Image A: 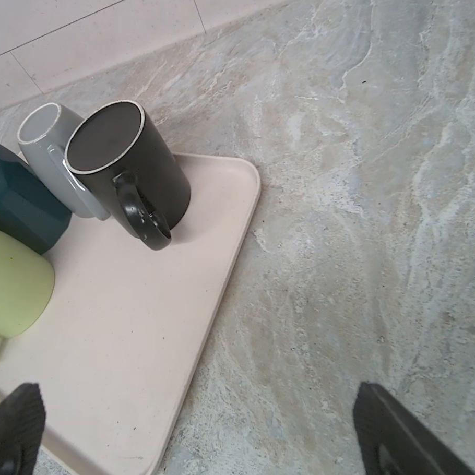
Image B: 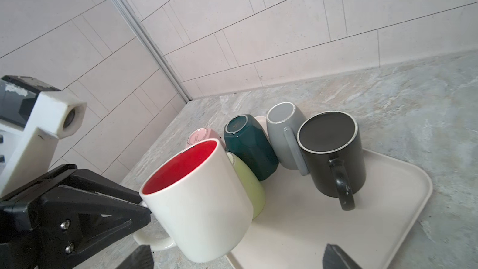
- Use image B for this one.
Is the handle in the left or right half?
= right
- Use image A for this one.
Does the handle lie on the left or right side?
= left
